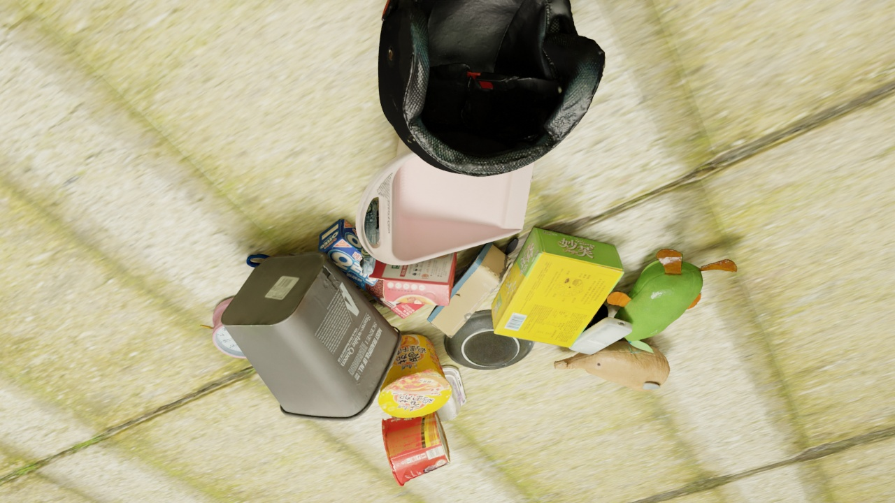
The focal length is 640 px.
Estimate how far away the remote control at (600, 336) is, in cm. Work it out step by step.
Edge pixels: (573, 351), (626, 321)
True span across the line of sight ≈ 11.0 cm
Span in the image = sqrt((626 - 573)^2 + (351 - 321)^2) = 61 px
Depth = focal length * true span / span in the image = 640 * 11.0 / 61 = 115.4 cm
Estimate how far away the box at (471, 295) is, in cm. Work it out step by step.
Edge pixels: (502, 251), (439, 330)
True span across the line of sight ≈ 17.1 cm
Span in the image = sqrt((502 - 439)^2 + (330 - 251)^2) = 101 px
Depth = focal length * true span / span in the image = 640 * 17.1 / 101 = 108.4 cm
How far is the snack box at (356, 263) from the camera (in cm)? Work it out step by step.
Edge pixels: (328, 227), (406, 317)
True span across the line of sight ≈ 20.1 cm
Span in the image = sqrt((406 - 328)^2 + (317 - 227)^2) = 119 px
Depth = focal length * true span / span in the image = 640 * 20.1 / 119 = 108.1 cm
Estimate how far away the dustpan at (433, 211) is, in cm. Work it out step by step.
Edge pixels: (358, 205), (527, 205)
True span across the line of sight ≈ 24.7 cm
Span in the image = 527 - 358 = 169 px
Depth = focal length * true span / span in the image = 640 * 24.7 / 169 = 93.5 cm
